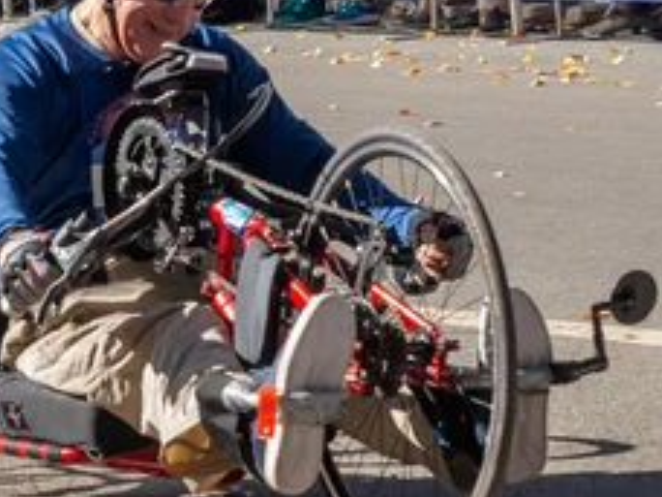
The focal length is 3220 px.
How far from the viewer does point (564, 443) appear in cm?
734

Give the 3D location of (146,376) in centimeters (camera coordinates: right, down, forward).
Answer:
(-36, 25, 625)

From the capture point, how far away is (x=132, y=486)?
23.3 ft

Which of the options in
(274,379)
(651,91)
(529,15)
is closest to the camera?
(274,379)

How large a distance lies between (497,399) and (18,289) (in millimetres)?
983

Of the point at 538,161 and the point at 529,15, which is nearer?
the point at 538,161

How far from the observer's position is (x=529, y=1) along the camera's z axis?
1813 cm

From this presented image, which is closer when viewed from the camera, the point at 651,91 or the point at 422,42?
the point at 651,91

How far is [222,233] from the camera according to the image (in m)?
6.29

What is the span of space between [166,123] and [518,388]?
1.08m

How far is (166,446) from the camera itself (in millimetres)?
6181

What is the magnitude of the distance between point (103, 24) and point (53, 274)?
743 mm

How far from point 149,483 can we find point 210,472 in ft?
2.95

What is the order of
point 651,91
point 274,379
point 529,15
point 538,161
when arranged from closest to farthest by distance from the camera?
point 274,379 < point 538,161 < point 651,91 < point 529,15

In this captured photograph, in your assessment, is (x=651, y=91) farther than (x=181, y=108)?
Yes

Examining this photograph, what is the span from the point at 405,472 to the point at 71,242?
2.57ft

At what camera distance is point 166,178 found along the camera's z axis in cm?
630

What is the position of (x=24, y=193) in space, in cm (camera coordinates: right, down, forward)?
(-62, -11, 655)

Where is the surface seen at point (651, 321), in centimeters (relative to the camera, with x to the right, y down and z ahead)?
(90, 20, 902)

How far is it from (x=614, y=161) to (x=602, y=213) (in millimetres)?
1526

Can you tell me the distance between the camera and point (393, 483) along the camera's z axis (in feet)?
20.5

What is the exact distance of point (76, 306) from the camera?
6.39 meters

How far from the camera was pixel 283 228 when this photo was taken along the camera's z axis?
6.19 meters
